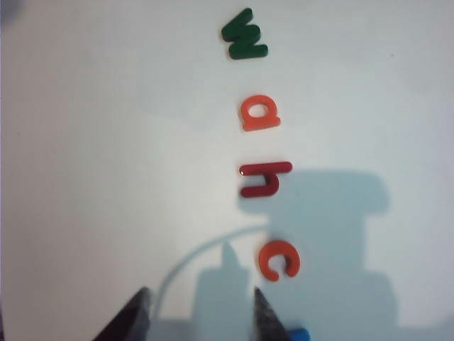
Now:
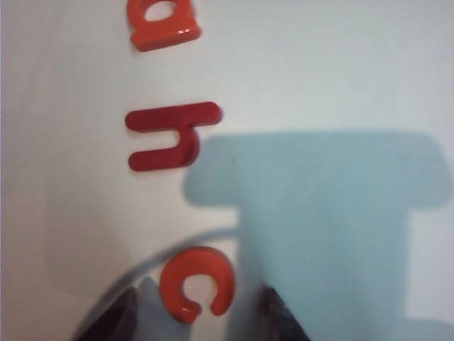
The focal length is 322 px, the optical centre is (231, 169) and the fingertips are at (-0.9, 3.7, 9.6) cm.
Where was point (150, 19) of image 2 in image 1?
[253, 116]
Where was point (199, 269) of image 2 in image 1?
[280, 251]
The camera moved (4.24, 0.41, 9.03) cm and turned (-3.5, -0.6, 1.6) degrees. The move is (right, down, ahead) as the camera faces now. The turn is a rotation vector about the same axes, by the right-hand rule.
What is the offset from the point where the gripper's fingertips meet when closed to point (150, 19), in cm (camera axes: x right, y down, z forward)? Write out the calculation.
Same point in image 1: (253, 116)
Lens distortion: small
With the camera's turn undone = (253, 116) rotated by (3.5, 0.6, -1.6) degrees = (255, 95)
Disparity in x = 255 - 150 = 105 px
Pixels from centre = 255 - 231 = 24 px
Depth = (focal length × move right - pixels from centre × move ahead) / disparity = (322 × 4.24 - 24 × 9.03) / 105 = (1365.28 - 216.72) / 105 = 1148.56 / 105 = 10.9 cm
Right of the camera = (x - centre x) × depth / focal length = (150 - 231) × 10.9 / 322 = -2.7 cm
Down from the camera = (y - centre y) × depth / focal length = (19 - 169) × 10.9 / 322 = -5.1 cm
From the fingertips = (right, down, depth) - fingertips = (-2.7, -5.1, 10.9) - (-0.9, 3.7, 9.6) = (-1.8, -8.8, 1.3) cm
Is that point where the fingertips would close? no
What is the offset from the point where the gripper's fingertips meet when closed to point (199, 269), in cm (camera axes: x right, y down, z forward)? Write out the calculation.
Same point in image 1: (280, 251)
Lens distortion: small
With the camera's turn undone = (280, 251) rotated by (3.5, 0.6, -1.6) degrees = (285, 229)
Disparity in x = 285 - 199 = 86 px
Pixels from centre = 285 - 231 = 54 px
Depth = (focal length × move right - pixels from centre × move ahead) / disparity = (322 × 4.24 - 54 × 9.03) / 86 = (1365.28 - 487.62) / 86 = 877.66 / 86 = 10.2 cm
Right of the camera = (x - centre x) × depth / focal length = (199 - 231) × 10.2 / 322 = -1.0 cm
Down from the camera = (y - centre y) × depth / focal length = (269 - 169) × 10.2 / 322 = 3.2 cm
From the fingertips = (right, down, depth) - fingertips = (-1.0, 3.2, 10.2) - (-0.9, 3.7, 9.6) = (-0.1, -0.5, 0.6) cm
Is that point where the fingertips would close? maybe
